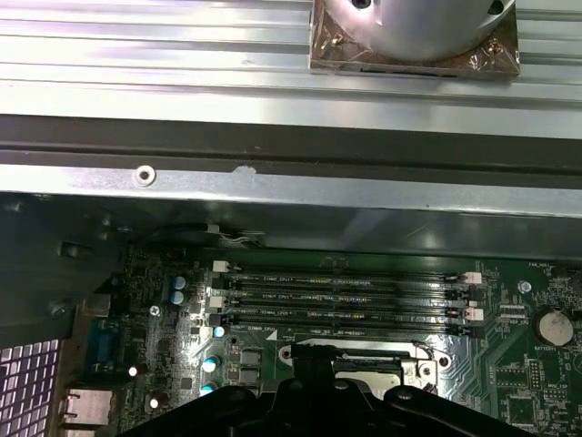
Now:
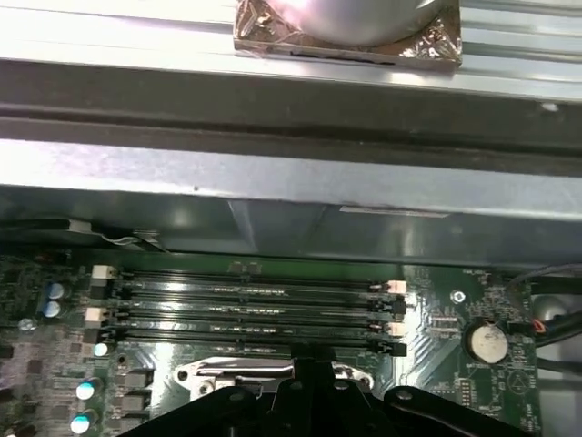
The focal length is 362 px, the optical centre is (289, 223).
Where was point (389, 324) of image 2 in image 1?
[468, 310]
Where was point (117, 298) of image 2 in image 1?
[232, 288]
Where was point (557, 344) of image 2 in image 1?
out of view
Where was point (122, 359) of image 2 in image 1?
[234, 340]
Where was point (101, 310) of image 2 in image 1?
[222, 299]
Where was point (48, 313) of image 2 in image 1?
[175, 301]
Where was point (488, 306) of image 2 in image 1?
[553, 295]
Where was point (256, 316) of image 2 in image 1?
[347, 304]
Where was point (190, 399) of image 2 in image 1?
hidden
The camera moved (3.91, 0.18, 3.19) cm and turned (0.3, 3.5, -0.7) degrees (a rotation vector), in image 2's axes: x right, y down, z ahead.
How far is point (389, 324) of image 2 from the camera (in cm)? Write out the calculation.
Same point in image 1: (468, 310)
Lens distortion: small
With the camera's turn undone = (468, 310) rotated by (-0.3, -3.5, 0.7) degrees = (440, 312)
Parallax in x = 440 - 389 = 51 px
Pixels from centre = 440 - 289 = 151 px
Depth = (focal length × move right - pixels from centre × move ahead) / parallax = (362 × 3.91 - 151 × 3.19) / 51 = (1415.42 - 481.69) / 51 = 933.73 / 51 = 18.3 cm
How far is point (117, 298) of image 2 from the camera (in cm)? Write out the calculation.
Same point in image 1: (232, 288)
Lens distortion: small
With the camera's turn undone = (232, 288) rotated by (-0.3, -3.5, 0.7) degrees = (208, 290)
Parallax in x = 208 - 117 = 91 px
Pixels from centre = 208 - 289 = -81 px
Depth = (focal length × move right - pixels from centre × move ahead) / parallax = (362 × 3.91 - (-81) × 3.19) / 91 = (1415.42 - (-258.39)) / 91 = 1673.81 / 91 = 18.4 cm
